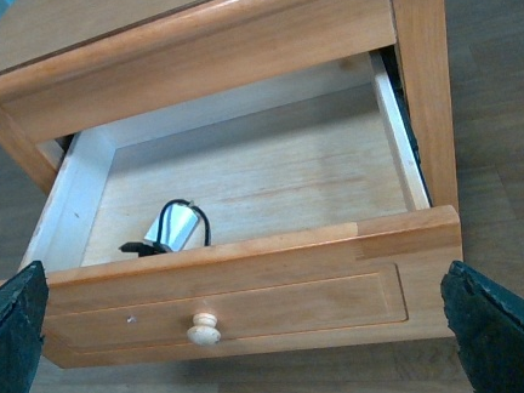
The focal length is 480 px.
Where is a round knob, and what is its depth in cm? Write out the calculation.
Pixel: (204, 334)
Edge pixels: (203, 313), (203, 345)
Size in pixels = 345 - 313 = 32 px
Physical size: about 2.3 cm
Distance from the camera = focal length * physical size / size in pixels = 480 * 2.3 / 32 = 34.5 cm
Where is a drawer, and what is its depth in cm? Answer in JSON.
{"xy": [331, 252], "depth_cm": 30.2}
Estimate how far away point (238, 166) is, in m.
0.529
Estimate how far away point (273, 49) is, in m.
0.412
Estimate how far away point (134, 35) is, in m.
0.405
